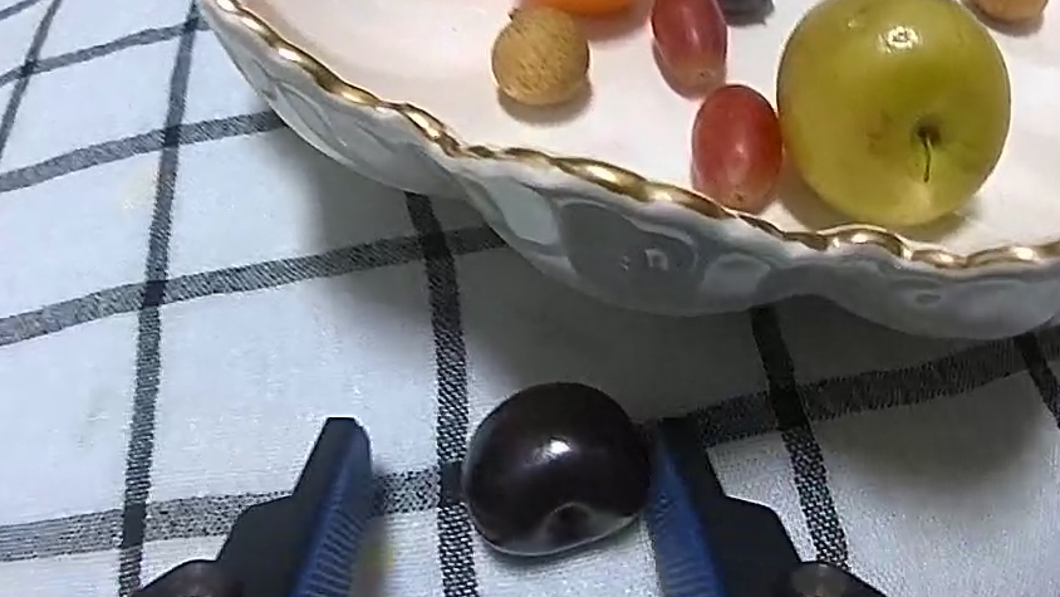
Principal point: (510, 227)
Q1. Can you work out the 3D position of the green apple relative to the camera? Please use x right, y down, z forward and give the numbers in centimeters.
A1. (6.7, -2.4, 12.1)

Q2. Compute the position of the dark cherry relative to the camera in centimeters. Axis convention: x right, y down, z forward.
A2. (0.7, 3.3, 10.8)

